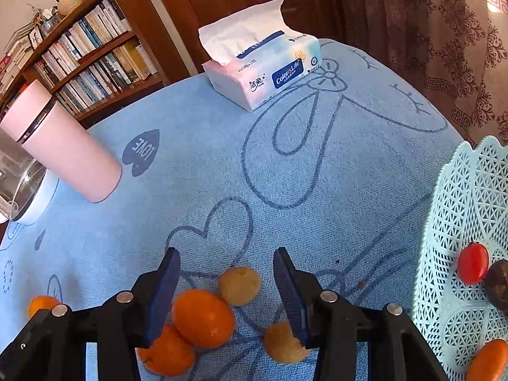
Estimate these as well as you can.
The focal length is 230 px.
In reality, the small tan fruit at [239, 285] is 0.027 m wide.
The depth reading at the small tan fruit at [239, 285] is 0.131 m.
